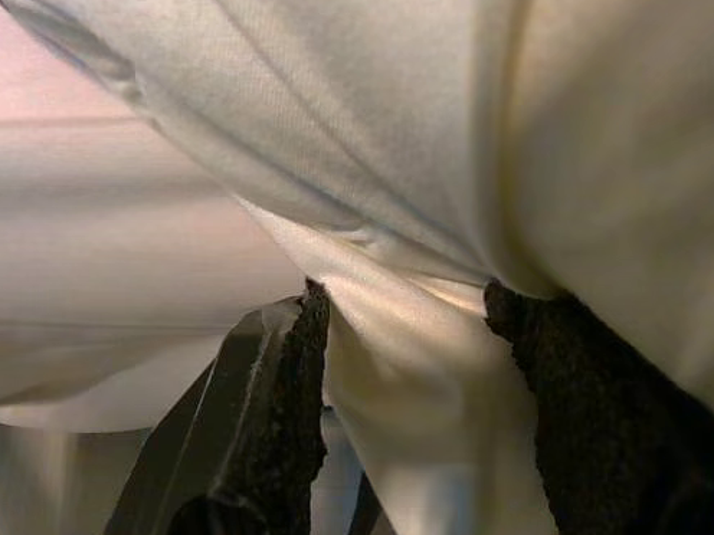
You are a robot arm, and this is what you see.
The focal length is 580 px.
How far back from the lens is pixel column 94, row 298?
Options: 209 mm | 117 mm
117 mm
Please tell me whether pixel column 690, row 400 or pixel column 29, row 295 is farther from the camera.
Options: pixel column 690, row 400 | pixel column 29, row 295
pixel column 29, row 295
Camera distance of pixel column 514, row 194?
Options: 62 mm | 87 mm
62 mm
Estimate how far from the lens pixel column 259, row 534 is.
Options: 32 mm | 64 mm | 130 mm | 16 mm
64 mm
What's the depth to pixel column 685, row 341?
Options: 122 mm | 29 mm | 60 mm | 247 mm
60 mm
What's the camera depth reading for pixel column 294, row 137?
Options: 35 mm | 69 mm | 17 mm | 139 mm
69 mm
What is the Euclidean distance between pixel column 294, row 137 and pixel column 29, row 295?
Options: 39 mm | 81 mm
81 mm
